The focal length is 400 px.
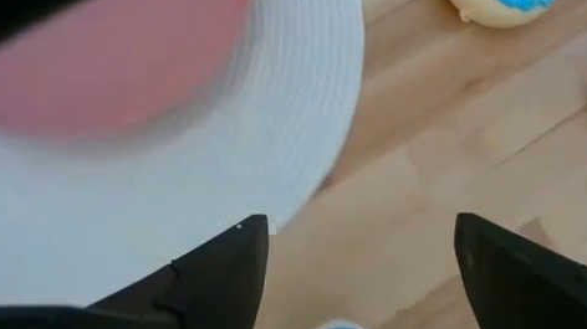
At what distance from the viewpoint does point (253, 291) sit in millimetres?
92

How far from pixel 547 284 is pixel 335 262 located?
0.621ft

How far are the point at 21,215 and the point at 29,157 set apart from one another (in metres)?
0.03

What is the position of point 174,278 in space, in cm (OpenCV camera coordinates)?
(-2.0, 1.9, 7.0)

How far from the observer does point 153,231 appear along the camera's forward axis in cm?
24.0

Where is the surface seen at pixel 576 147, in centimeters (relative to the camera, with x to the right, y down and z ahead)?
(19.6, -1.2, 26.1)

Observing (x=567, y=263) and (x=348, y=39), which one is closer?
(x=567, y=263)

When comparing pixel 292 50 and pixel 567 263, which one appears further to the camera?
pixel 292 50

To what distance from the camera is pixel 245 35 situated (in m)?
0.25

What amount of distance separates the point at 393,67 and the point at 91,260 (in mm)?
214

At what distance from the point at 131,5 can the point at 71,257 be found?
14.7 centimetres

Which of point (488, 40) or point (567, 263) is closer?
point (567, 263)

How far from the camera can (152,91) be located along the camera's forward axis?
0.22 metres

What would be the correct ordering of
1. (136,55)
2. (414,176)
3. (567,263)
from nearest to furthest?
(567,263), (136,55), (414,176)

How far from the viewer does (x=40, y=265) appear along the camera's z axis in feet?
0.77

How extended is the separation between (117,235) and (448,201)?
0.20 m

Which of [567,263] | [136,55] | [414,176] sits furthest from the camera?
[414,176]

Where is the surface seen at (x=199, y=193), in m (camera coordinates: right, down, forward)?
(-0.054, 0.017, 0.243)

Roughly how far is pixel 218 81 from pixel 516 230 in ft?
0.71

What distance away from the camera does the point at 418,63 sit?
0.841 ft

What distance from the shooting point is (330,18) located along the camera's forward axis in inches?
9.90

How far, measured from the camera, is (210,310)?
0.07m

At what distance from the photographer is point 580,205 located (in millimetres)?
259
